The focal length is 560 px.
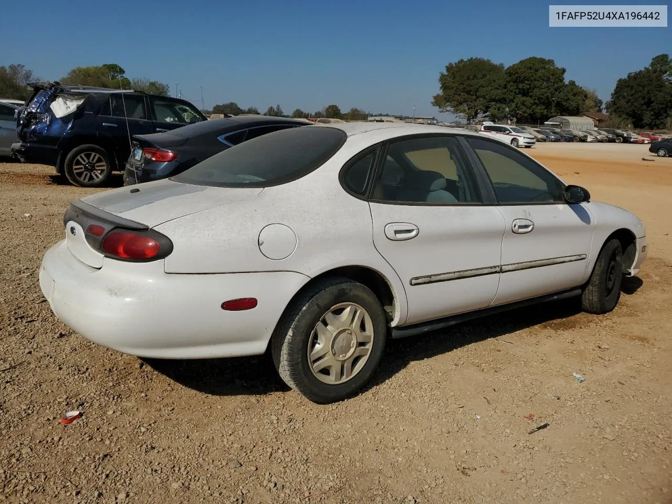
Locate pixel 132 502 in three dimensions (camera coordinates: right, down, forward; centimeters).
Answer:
(-85, 104, 236)

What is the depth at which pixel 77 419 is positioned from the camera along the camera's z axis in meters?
2.89

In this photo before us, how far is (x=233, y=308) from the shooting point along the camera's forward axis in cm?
276

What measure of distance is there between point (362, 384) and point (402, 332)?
42 cm

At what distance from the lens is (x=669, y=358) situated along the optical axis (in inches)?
158

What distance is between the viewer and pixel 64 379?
3258 mm

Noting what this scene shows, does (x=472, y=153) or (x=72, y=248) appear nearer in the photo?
(x=72, y=248)

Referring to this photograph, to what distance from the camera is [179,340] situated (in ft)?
8.90

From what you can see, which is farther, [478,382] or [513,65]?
[513,65]

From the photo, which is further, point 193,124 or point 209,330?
point 193,124

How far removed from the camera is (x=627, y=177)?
57.1 feet

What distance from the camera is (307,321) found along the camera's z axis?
9.64 ft

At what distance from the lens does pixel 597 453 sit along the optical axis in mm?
2865

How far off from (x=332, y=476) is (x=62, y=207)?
283 inches

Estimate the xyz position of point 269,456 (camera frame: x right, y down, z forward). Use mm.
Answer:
(-321, 987, 2725)

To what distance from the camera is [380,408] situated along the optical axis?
321cm

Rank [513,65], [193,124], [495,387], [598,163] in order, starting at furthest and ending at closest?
1. [513,65]
2. [598,163]
3. [193,124]
4. [495,387]

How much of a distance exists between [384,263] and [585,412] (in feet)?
4.74

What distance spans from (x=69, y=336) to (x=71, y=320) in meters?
1.10

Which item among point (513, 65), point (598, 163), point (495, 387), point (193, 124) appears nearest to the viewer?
point (495, 387)

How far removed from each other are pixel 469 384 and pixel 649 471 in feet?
3.52

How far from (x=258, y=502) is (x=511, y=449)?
1.31m

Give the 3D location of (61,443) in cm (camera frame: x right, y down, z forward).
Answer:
(-130, 91, 268)
